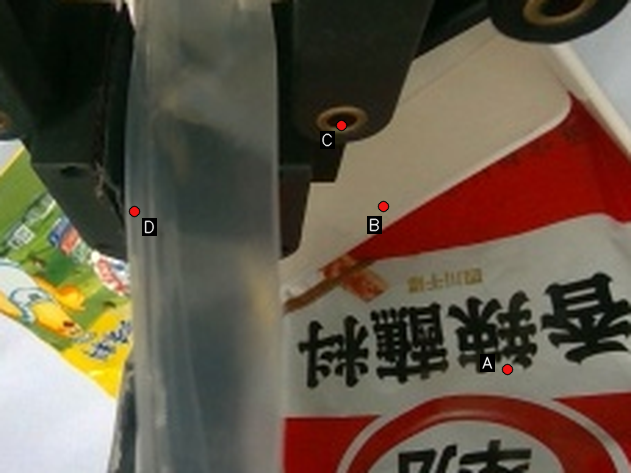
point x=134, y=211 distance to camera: 2.8 in
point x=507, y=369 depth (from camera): 7.7 in
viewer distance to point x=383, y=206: 9.0 in
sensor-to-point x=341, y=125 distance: 3.1 in
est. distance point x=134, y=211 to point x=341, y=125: 1.1 in
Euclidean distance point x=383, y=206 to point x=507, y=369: 2.8 in
